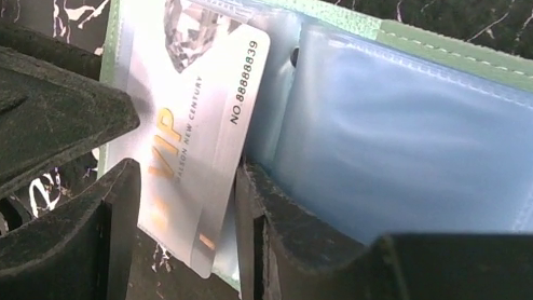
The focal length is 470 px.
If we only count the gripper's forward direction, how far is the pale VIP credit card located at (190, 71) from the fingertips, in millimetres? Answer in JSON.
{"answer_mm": 20}
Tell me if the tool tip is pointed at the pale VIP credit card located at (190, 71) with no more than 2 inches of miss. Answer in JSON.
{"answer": true}
